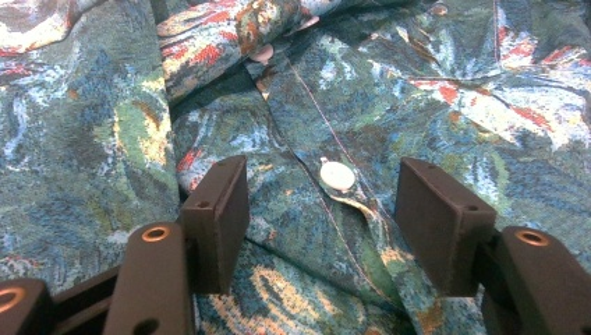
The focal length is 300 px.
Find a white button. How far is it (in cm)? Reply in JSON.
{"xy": [338, 175], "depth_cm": 10.1}
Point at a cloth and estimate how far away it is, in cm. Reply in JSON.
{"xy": [446, 83], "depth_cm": 14.7}
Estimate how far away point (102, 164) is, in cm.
9.4
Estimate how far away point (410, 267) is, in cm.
8.7
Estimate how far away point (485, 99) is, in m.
0.14
